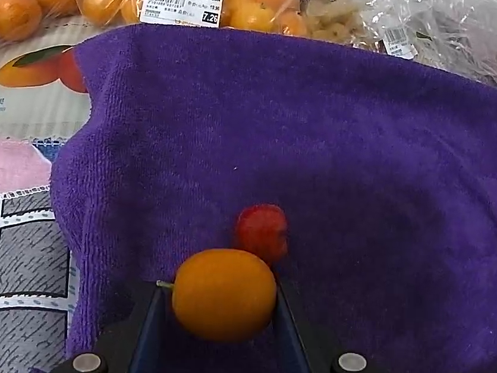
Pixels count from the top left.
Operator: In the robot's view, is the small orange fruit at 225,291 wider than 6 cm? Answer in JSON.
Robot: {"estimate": false}
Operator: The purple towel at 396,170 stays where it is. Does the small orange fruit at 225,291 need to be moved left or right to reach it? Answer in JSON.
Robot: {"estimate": "right"}
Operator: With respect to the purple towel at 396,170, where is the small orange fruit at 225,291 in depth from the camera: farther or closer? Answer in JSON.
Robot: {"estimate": "closer"}
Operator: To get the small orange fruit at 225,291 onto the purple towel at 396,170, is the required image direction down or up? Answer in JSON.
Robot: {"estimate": "up"}
